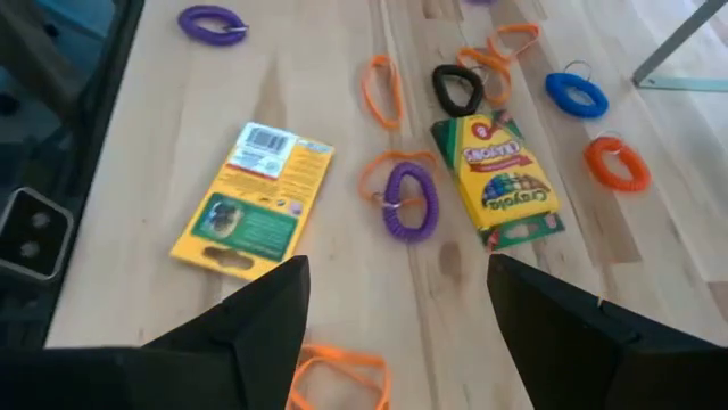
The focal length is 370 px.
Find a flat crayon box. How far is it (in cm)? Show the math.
Pixel: (256, 199)
Opposite edges: (210, 184), (305, 224)
Apparent size = √((305 − 210)² + (224 − 184)²) = 103 px
Physical size ≈ 7.3 cm
Distance = focal length × physical size / apparent size = 370 × 7.3 / 103 = 26.2 cm
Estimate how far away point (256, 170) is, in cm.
26.5
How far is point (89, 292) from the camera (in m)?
0.225
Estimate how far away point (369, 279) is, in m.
0.249
